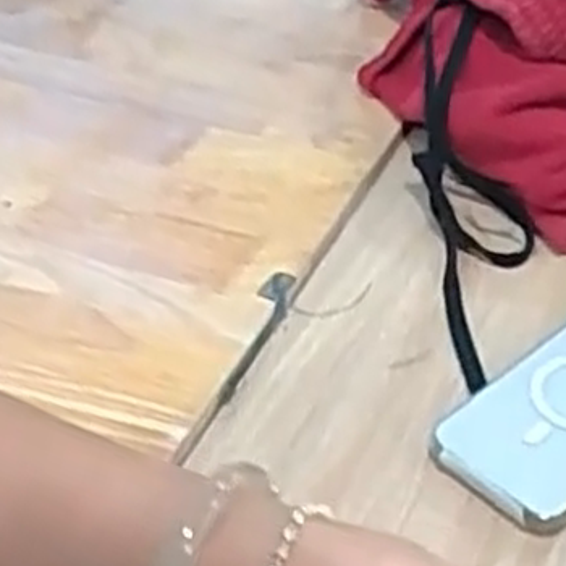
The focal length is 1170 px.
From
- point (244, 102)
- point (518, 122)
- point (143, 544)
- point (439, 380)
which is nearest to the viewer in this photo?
point (143, 544)

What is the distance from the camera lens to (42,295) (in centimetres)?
68.7

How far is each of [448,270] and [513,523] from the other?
0.619ft

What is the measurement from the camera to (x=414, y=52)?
781mm

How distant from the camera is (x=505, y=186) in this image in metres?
0.719

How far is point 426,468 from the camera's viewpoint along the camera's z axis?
0.585 m

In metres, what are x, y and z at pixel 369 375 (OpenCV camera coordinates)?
(0.048, 0.051, 0.651)

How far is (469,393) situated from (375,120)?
0.839 ft

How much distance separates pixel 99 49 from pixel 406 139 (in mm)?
267

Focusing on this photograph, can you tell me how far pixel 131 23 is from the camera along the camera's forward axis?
939 mm

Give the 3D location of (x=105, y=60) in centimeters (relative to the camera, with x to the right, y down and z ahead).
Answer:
(-13.6, -17.1, 89.5)

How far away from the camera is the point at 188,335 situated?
661 mm

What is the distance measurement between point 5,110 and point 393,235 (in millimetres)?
305

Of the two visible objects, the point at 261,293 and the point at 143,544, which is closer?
the point at 143,544

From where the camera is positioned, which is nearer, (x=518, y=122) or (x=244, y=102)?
(x=518, y=122)

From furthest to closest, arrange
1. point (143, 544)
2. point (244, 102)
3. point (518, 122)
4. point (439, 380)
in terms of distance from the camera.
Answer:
point (244, 102) → point (518, 122) → point (439, 380) → point (143, 544)

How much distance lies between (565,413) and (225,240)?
0.235 metres

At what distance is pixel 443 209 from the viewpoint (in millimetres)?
725

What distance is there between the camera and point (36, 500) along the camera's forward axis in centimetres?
37.6

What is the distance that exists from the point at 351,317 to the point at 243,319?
0.210ft

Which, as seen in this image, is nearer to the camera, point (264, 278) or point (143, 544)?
point (143, 544)

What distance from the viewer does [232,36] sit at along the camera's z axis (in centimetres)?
91.1

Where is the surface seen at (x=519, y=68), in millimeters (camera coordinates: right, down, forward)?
(146, -132, 716)
